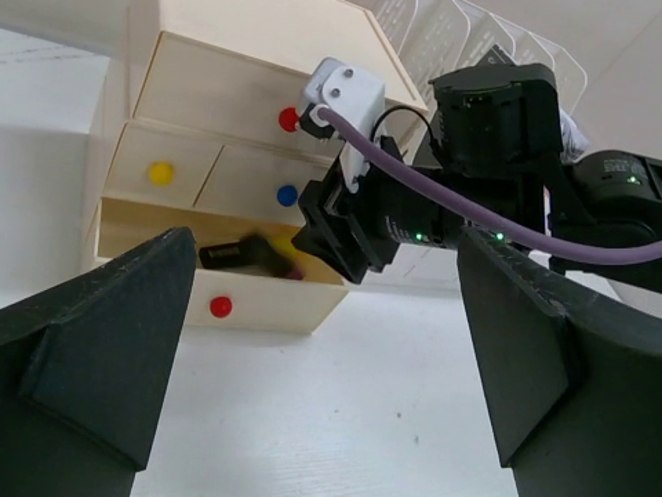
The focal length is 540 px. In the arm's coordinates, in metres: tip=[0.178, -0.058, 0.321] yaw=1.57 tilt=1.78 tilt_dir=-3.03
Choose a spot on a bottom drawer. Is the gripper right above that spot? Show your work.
Bottom drawer: at (243, 298)
Going straight down, the gripper lands: below the picture
Offset right in the picture: about 0.055 m
Offset up in the picture: about 0.203 m
Picture right, in the arm's axes = (cos(yaw), sin(yaw)) = (cos(1.57), sin(1.57)) = (0.001, 1.000)
Picture up, in the arm's axes = (-sin(yaw), cos(yaw)) = (-1.000, 0.001)
Move = offset right * picture right + offset up * picture up = 0.055 * (0.001, 1.000) + 0.203 * (-1.000, 0.001) = (-0.203, 0.055) m
New position = tip + move = (0.178, -0.058) + (-0.203, 0.055) = (-0.025, -0.003) m
Distance to move = sqrt((-0.203)^2 + 0.055^2) = 0.210 m
Lined up (within 0.02 m)? 0.210 >= 0.02, so no
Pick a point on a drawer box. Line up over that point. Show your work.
Drawer box: at (226, 36)
Going straight down, the gripper lands: below the picture
Offset right in the picture: about -0.044 m
Offset up in the picture: about 0.254 m
Picture right, in the arm's axes = (cos(yaw), sin(yaw)) = (cos(1.57), sin(1.57)) = (0.001, 1.000)
Picture up, in the arm's axes = (-sin(yaw), cos(yaw)) = (-1.000, 0.001)
Move = offset right * picture right + offset up * picture up = -0.044 * (0.001, 1.000) + 0.254 * (-1.000, 0.001) = (-0.254, -0.044) m
New position = tip + move = (0.178, -0.058) + (-0.254, -0.044) = (-0.076, -0.102) m
Distance to move = sqrt((-0.254)^2 + (-0.044)^2) = 0.258 m
Lined up before the move (within 0.02 m)? 0.258 >= 0.02, so no
